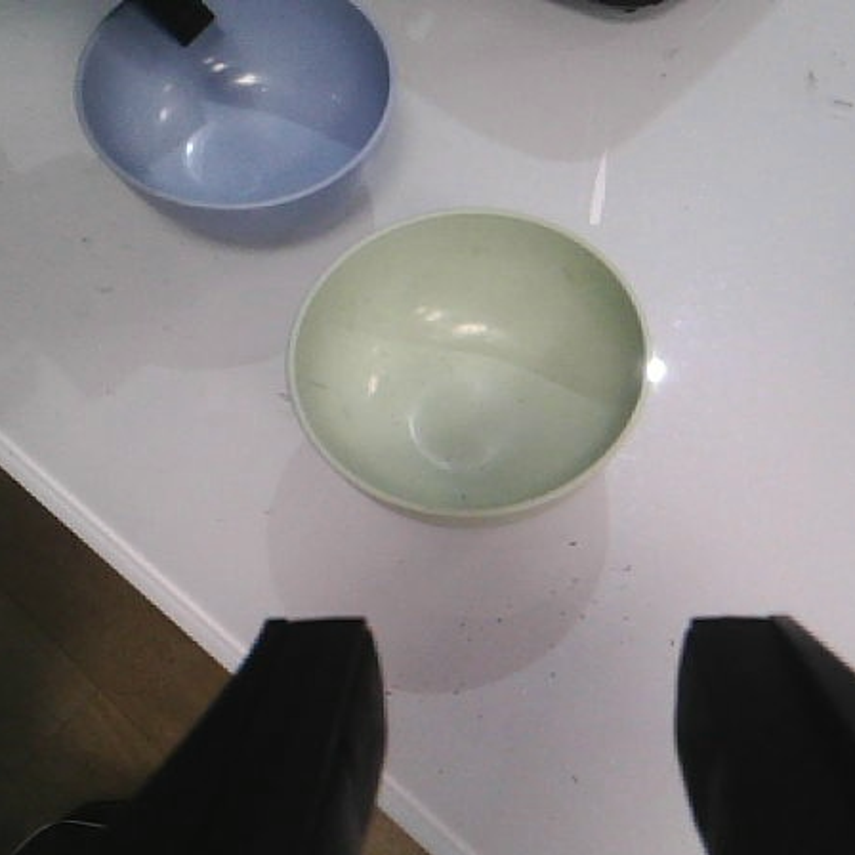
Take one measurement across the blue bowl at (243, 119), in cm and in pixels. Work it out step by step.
Actual span ≈ 13.5 cm
Opposite edges: (77, 104), (388, 104)
Span in the image = 388 - 77 = 311 px
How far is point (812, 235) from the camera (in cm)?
44.7
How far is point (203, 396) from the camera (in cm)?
40.1
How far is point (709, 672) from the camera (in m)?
0.103
